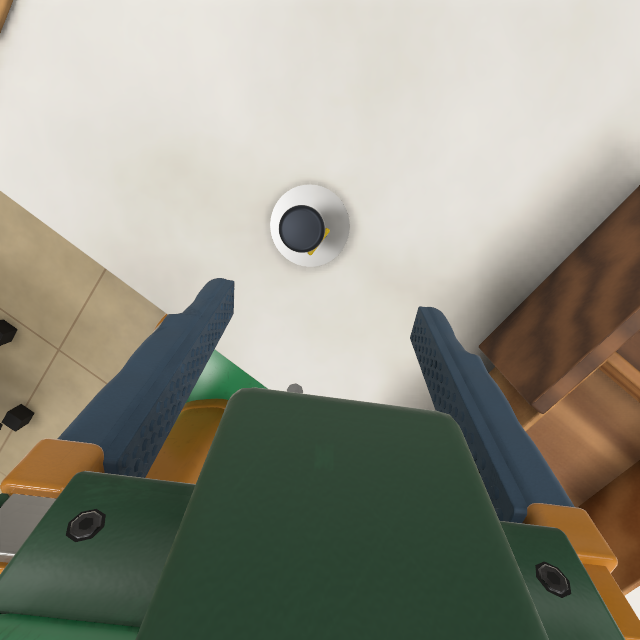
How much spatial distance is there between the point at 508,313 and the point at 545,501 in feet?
0.91

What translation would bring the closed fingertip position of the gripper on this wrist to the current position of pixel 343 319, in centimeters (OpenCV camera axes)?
(1.9, 0.4, 17.5)

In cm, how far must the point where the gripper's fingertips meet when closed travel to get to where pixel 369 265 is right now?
17.0

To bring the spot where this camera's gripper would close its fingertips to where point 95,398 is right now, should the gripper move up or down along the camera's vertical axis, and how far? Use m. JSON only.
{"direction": "down", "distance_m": 0.023}

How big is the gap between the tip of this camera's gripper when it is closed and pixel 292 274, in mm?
174

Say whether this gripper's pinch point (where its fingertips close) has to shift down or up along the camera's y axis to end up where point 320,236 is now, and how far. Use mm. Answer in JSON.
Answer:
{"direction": "up", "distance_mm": 56}

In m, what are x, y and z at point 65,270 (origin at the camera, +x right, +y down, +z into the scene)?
(-0.781, -0.152, 1.152)

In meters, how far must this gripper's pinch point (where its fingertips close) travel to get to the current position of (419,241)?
0.18

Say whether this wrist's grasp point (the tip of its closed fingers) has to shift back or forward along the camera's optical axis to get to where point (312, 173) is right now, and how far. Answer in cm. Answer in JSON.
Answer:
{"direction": "forward", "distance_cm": 14.3}

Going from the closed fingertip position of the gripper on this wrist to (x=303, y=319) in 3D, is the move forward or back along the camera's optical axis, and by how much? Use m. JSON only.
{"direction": "forward", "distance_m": 0.179}

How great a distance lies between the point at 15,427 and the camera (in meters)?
1.27

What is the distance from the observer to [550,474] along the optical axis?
87mm

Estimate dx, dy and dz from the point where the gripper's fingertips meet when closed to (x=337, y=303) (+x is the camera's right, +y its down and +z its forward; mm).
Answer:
(14, -10, 171)

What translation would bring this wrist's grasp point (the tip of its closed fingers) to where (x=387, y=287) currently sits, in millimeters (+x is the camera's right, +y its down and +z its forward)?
(57, -24, 163)

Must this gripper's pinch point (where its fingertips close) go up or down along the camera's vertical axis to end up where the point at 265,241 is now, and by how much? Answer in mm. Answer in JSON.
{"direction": "up", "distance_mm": 65}

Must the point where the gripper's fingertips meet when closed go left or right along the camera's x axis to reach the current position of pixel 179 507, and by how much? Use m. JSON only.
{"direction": "left", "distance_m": 0.023}

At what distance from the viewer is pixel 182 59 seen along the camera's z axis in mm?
297

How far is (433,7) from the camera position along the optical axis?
0.894ft

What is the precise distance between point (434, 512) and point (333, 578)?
0.01 metres

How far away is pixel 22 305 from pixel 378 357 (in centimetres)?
131.8
